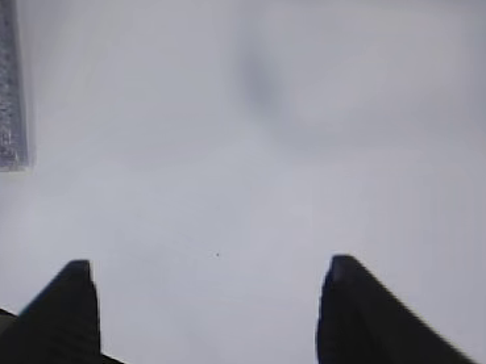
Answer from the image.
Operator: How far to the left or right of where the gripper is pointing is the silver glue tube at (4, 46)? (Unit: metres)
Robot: Left 0.102 m
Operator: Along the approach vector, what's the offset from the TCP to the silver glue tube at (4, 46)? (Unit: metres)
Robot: 0.237 m
